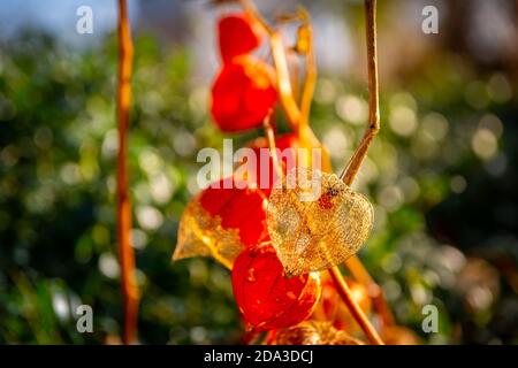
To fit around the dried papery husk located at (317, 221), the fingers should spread 4.5 centimetres.
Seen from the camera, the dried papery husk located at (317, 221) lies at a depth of 52.9 centimetres.
